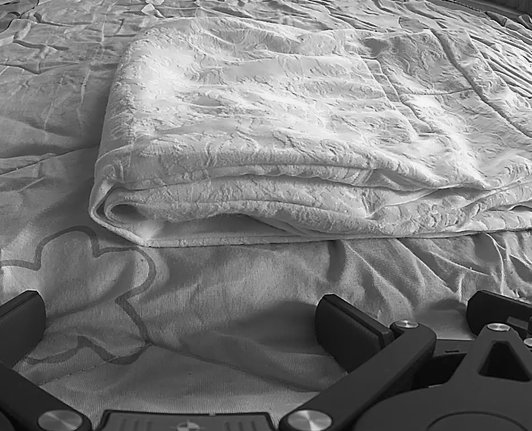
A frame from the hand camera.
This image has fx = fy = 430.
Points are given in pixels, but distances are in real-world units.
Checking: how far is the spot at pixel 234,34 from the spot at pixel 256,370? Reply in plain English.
Straight line: 24.0 cm.
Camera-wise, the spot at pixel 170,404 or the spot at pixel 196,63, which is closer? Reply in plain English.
The spot at pixel 170,404, by the look of it.
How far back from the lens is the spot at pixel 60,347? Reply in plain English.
Roughly 12.7 cm from the viewpoint.
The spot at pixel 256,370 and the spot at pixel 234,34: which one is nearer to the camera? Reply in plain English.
The spot at pixel 256,370 is nearer.
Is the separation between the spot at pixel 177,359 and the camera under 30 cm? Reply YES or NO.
YES
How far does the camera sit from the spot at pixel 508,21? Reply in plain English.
It's roughly 80.3 cm from the lens.
